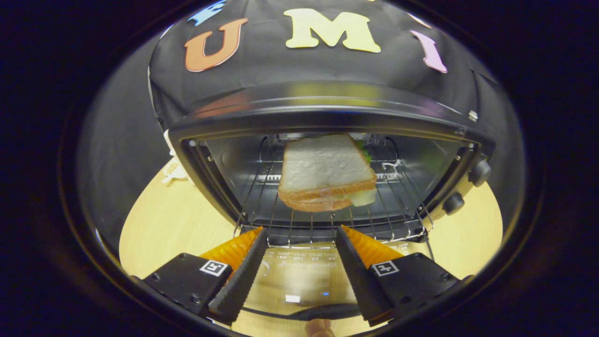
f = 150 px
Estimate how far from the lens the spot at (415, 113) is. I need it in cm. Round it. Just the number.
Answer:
7
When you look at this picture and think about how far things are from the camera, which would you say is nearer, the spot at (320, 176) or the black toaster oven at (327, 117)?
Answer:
black toaster oven at (327, 117)
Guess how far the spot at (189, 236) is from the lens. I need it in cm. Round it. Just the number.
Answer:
19
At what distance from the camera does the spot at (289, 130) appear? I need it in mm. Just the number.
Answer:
85
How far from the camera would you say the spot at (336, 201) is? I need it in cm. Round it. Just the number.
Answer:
15
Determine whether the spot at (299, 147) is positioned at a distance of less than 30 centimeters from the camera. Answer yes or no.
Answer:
Yes
